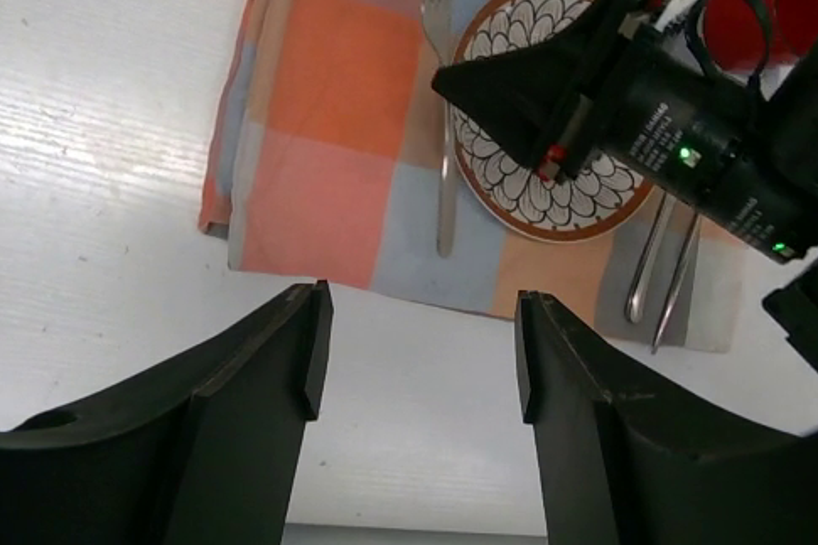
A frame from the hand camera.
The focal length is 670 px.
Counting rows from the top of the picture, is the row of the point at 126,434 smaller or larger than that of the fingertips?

larger

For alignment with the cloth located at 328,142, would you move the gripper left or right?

left

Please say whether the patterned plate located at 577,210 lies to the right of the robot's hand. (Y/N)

Y

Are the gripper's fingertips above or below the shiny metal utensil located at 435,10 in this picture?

below

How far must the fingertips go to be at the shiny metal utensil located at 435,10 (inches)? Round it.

approx. 15 inches

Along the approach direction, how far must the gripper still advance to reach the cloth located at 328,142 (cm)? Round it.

approx. 26 centimetres

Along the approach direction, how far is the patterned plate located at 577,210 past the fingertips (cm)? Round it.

approx. 28 centimetres

